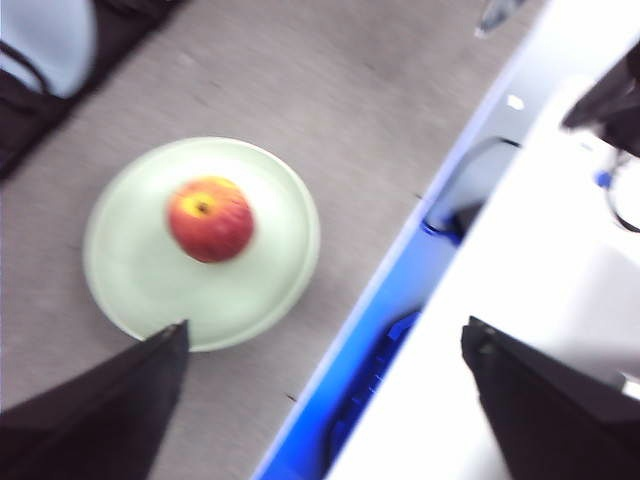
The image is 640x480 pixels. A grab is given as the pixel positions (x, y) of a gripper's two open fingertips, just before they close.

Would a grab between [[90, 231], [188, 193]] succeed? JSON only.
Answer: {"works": false, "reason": "finger_hits_object"}

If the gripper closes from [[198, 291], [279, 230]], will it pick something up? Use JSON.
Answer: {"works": false, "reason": "misses"}

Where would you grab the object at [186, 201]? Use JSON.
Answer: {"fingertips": [[164, 249], [258, 195]]}

